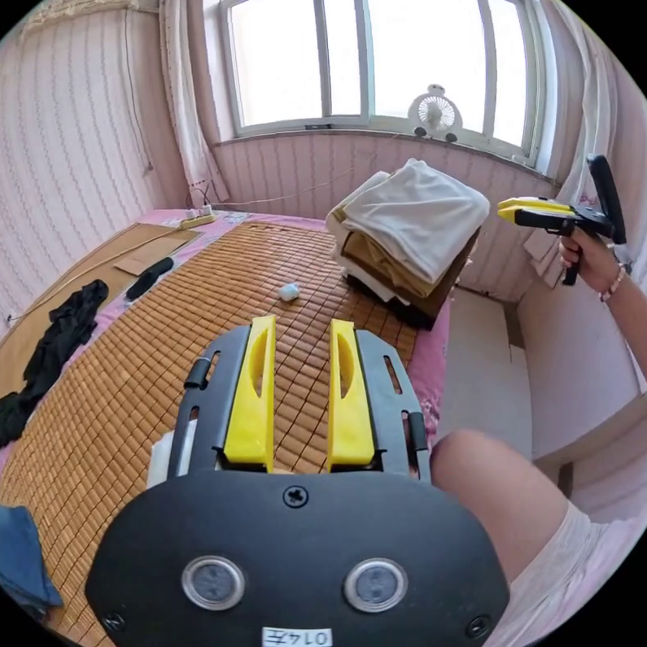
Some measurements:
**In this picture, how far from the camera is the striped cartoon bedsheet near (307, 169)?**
not visible

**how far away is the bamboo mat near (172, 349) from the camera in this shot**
568 mm

